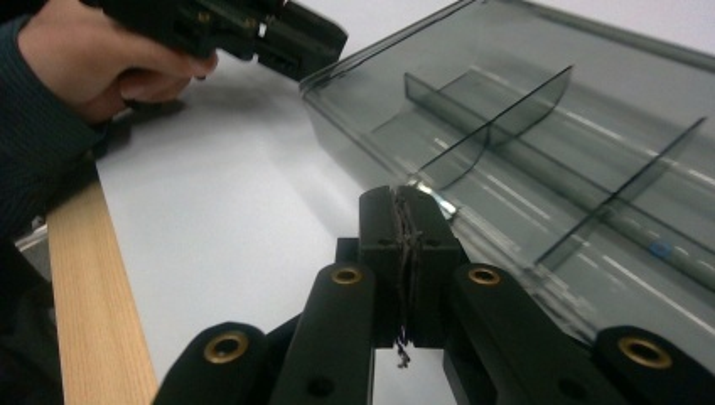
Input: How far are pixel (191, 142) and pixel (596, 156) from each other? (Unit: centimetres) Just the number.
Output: 23.3
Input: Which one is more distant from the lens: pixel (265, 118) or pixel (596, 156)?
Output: pixel (265, 118)
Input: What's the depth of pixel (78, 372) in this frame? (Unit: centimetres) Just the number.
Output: 17.5
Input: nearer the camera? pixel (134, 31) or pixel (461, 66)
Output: pixel (134, 31)
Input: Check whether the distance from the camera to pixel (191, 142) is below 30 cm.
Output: yes
